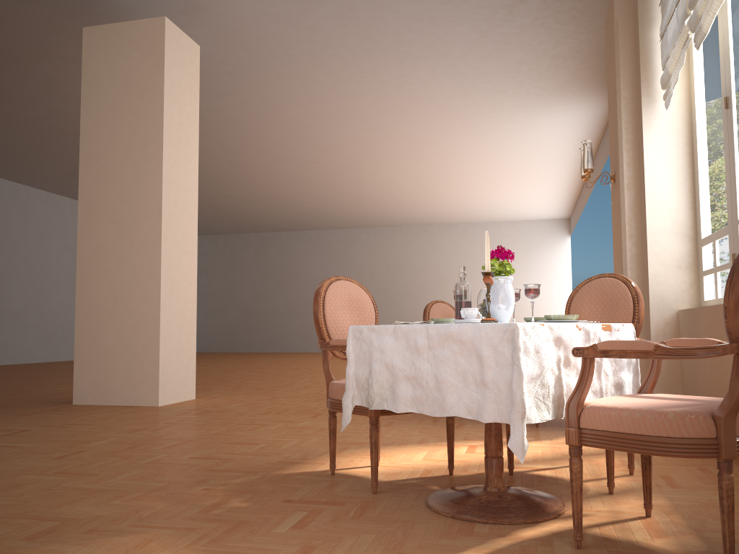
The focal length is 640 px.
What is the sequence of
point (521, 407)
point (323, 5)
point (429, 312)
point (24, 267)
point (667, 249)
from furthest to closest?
point (24, 267) → point (323, 5) → point (429, 312) → point (667, 249) → point (521, 407)

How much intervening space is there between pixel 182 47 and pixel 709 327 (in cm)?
526

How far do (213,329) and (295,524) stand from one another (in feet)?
66.0

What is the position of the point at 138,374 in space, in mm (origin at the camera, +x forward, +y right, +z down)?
(5795, -2095, 808)

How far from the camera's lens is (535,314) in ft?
62.9

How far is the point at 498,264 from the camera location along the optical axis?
2365mm

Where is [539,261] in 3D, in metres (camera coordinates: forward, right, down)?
(19.26, 5.11, -0.70)

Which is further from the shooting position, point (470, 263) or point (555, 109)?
point (470, 263)

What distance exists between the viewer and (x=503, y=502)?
90.0 inches

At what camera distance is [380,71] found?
8.23 meters

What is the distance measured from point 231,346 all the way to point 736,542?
20.3m

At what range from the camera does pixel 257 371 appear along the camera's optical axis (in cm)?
1068

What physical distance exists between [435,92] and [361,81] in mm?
1118

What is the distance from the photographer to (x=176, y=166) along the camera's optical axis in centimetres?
612

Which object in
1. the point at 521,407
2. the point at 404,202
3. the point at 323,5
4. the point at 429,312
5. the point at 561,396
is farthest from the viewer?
the point at 404,202

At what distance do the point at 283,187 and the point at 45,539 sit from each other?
1321 centimetres

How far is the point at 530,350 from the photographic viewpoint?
195cm

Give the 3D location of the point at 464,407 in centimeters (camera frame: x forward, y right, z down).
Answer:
(204, 30, 39)

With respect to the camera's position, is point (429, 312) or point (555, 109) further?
point (555, 109)

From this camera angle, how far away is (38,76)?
27.4 feet

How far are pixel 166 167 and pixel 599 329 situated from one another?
4.74m

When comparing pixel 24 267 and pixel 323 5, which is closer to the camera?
pixel 323 5

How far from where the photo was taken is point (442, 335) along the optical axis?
212 centimetres
